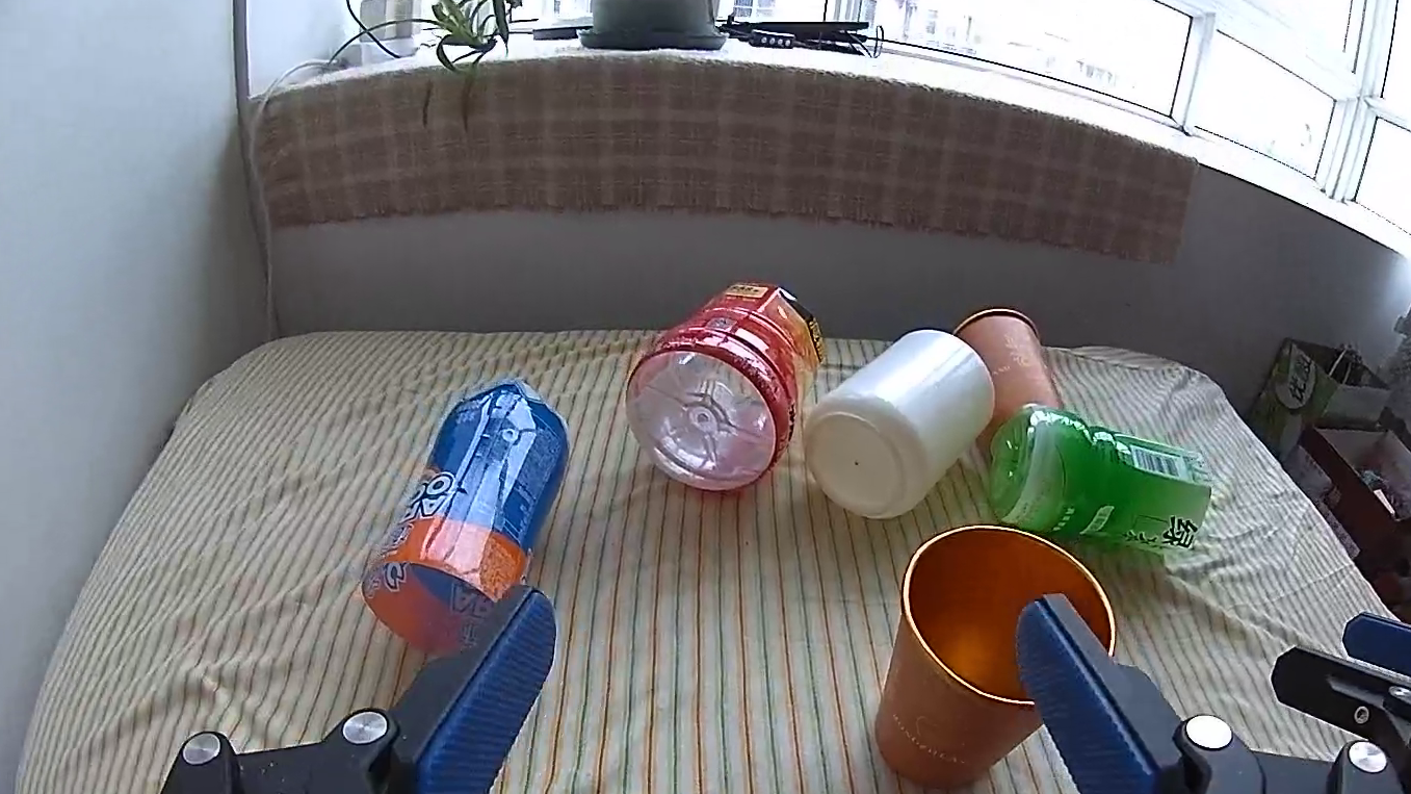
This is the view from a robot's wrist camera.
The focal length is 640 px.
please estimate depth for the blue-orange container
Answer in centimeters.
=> Roughly 22.5 centimetres.
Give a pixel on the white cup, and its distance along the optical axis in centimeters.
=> (902,421), 28.9 centimetres
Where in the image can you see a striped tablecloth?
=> (714,702)
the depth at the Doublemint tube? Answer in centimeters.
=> I don't see the Doublemint tube anywhere in the frame.
